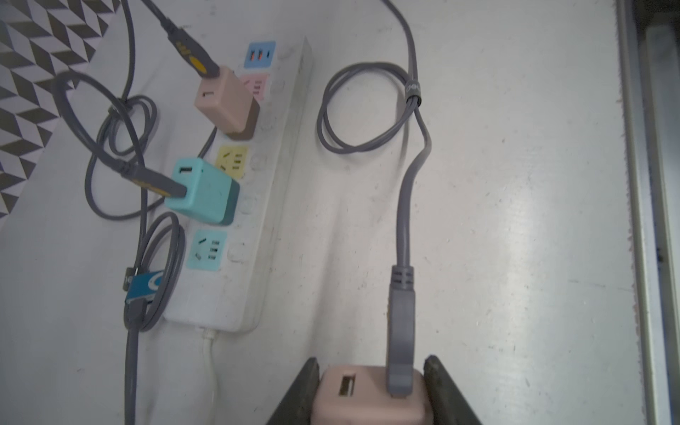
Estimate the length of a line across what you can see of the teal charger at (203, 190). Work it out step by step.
True size ≈ 4.5 cm
Edge pixels: (196, 219), (211, 165)
Size in the image = √((211 - 196)² + (219 - 165)²) = 56 px
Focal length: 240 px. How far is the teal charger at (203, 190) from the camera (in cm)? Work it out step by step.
Depth = focal length · true size / size in the image = 240 · 4.5 / 56 = 19.3 cm
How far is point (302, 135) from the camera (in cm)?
27.0
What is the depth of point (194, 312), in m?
0.216
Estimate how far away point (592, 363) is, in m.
0.171
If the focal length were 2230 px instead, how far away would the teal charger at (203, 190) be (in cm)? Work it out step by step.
Depth = focal length · true size / size in the image = 2230 · 4.5 / 56 = 179.2 cm
